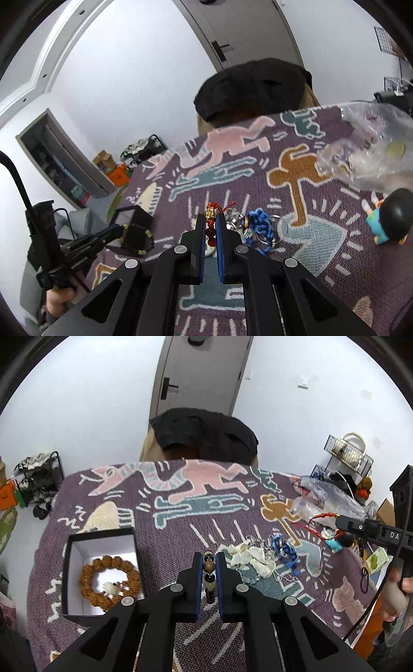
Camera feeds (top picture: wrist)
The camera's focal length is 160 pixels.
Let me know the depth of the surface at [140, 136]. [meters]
The camera is 1.955m from the surface at [140, 136].
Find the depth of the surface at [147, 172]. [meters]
Roughly 0.566m.
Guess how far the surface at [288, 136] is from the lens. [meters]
It's about 0.349m away.
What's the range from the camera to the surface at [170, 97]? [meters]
Around 1.552m.
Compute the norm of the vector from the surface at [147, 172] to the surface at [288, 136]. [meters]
About 0.484m apart.
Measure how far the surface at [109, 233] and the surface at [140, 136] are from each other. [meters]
The distance is about 2.027m.
